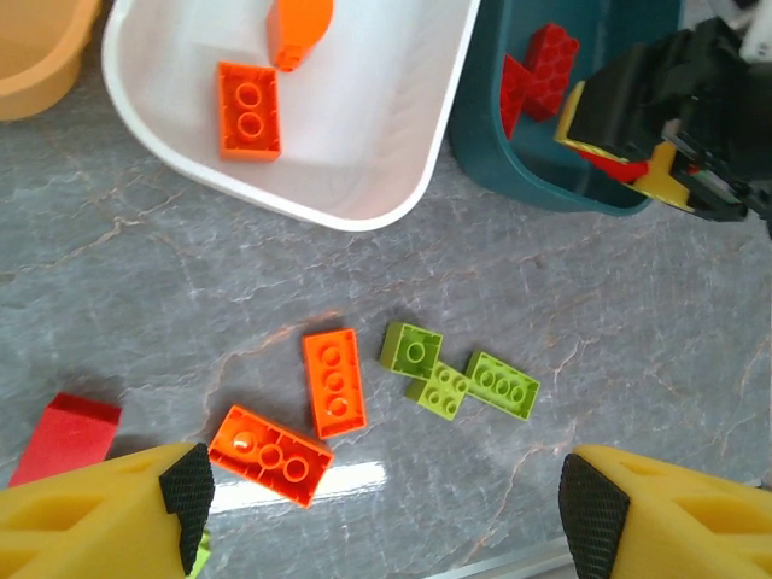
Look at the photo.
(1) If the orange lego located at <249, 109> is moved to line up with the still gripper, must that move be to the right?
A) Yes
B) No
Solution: A
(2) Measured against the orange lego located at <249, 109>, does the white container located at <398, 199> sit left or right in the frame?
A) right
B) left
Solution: A
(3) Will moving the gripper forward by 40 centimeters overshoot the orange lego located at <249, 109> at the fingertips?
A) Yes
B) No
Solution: A
